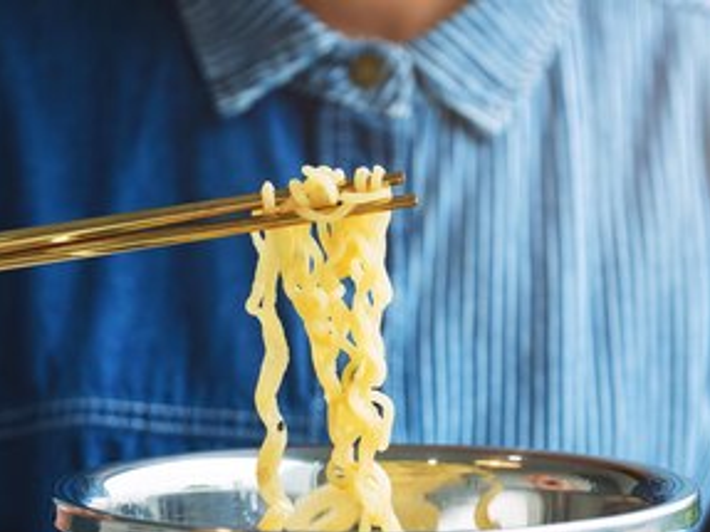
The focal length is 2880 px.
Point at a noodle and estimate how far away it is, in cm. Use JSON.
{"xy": [330, 345], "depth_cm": 82.6}
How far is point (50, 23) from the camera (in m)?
1.072
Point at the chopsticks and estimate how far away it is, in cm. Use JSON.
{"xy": [33, 248], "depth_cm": 76.3}
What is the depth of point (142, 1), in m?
1.071
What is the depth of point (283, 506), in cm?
79.5
